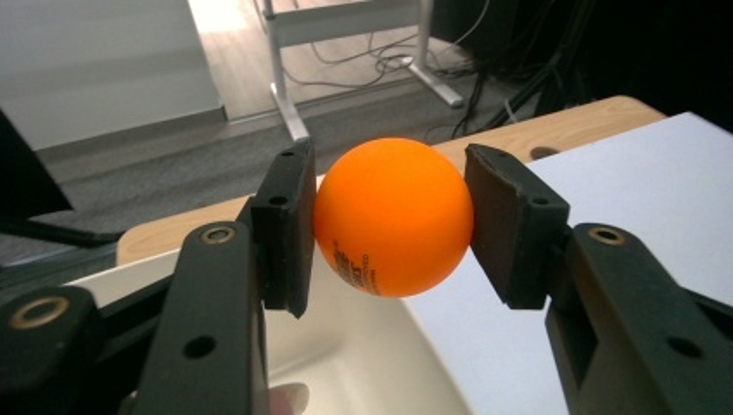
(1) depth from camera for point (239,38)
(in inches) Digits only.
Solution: 94.9
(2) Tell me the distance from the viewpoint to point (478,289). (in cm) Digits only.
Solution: 35.0
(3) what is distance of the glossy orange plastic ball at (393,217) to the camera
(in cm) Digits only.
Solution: 9.7
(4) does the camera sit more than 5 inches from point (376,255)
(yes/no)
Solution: No.
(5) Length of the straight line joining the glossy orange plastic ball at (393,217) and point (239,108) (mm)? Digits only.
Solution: 1889
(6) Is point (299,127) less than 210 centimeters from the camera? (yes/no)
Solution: Yes.
